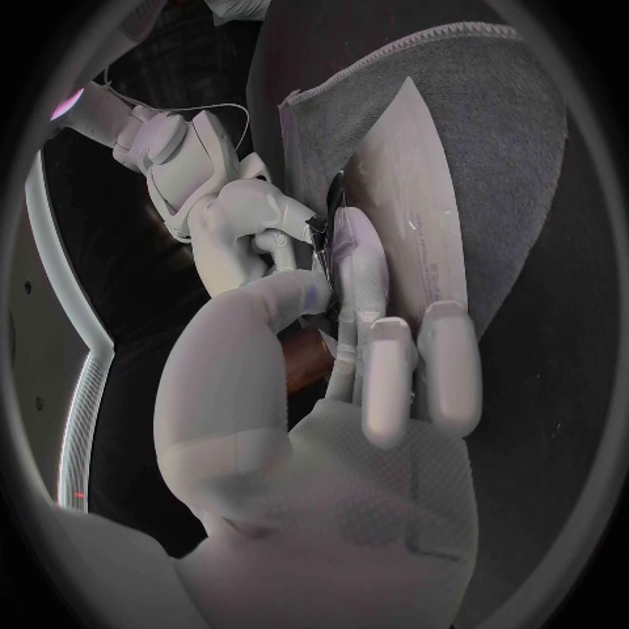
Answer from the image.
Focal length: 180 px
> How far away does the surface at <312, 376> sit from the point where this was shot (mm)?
It's 283 mm away.
